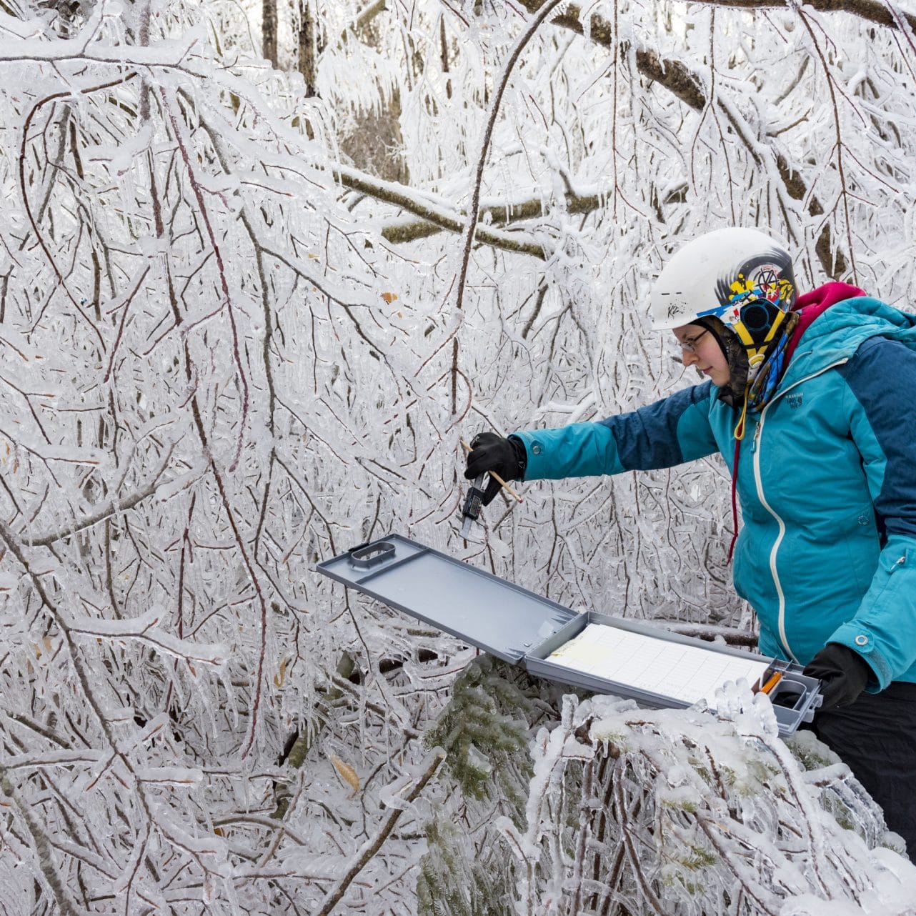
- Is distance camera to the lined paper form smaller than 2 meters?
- Yes.
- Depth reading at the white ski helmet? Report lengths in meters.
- 1.52 meters.
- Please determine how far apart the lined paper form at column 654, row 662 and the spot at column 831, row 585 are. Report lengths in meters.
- 0.38 meters.
